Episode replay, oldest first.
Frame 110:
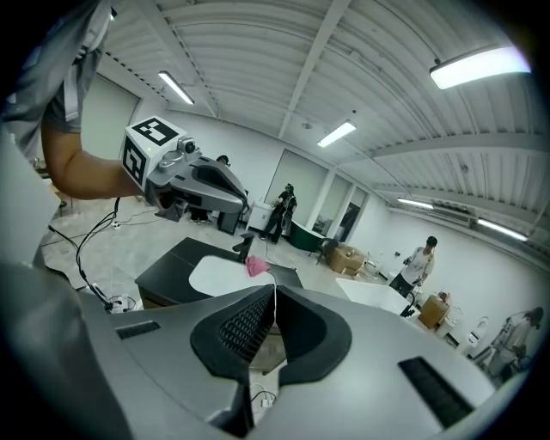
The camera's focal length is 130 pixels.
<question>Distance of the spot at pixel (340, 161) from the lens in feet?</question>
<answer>11.1 ft</answer>
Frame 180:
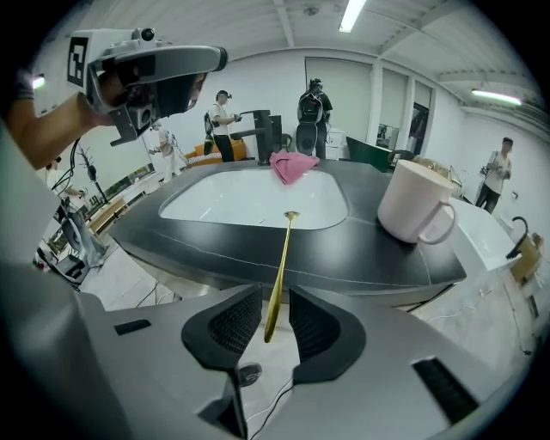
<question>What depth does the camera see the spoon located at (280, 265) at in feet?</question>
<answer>0.4 ft</answer>
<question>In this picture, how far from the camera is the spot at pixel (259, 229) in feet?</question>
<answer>0.6 ft</answer>
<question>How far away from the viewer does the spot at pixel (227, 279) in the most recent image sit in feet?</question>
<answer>0.4 ft</answer>
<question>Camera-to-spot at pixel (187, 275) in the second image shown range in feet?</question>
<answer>0.5 ft</answer>
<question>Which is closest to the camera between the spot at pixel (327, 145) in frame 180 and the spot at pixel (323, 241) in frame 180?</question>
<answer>The spot at pixel (323, 241) in frame 180</answer>
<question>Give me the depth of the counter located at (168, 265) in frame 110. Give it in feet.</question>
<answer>1.6 ft</answer>
